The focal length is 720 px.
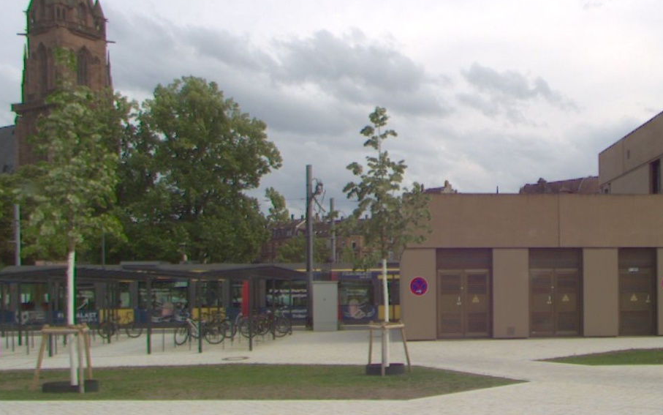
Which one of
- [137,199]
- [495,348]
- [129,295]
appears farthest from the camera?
[137,199]

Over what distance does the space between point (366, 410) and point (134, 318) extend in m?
28.3

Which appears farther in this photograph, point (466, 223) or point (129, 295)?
point (129, 295)

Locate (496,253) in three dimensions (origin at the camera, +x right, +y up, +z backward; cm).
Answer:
(528, -137, -2263)

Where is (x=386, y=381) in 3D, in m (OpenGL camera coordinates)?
(1.06, -3.31, -14.12)

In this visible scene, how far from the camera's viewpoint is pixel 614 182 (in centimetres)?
2932

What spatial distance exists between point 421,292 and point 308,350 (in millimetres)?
3923

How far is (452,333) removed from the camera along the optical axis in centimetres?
2279

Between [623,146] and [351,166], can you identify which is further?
[623,146]

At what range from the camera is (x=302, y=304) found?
118ft

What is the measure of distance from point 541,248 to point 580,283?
177 centimetres

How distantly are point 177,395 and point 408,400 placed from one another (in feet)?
13.6

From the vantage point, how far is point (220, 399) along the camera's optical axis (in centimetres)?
1154

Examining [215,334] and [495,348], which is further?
[215,334]

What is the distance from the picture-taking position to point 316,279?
35.8 m

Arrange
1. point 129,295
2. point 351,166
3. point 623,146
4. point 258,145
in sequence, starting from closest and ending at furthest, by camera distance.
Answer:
1. point 351,166
2. point 623,146
3. point 129,295
4. point 258,145

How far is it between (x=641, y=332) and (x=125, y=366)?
617 inches

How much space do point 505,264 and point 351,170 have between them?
8431 mm

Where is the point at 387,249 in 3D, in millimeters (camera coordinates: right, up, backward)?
(1264, -900, -16236)

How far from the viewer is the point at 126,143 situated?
76.5 m

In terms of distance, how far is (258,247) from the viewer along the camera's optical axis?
2749 inches

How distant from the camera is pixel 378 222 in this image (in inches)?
638

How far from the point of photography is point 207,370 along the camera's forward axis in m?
18.8
